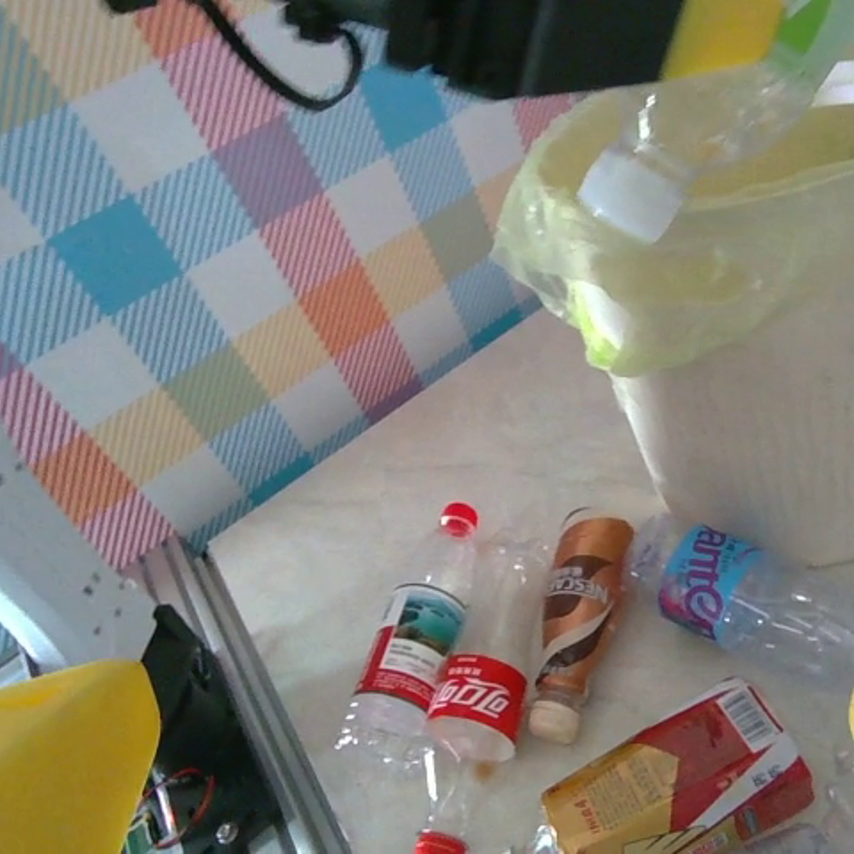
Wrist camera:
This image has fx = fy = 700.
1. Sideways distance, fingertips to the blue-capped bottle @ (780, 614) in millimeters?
176 millimeters right
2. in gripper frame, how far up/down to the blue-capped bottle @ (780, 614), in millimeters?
219 millimeters down
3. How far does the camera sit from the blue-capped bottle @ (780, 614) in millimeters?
428 millimeters
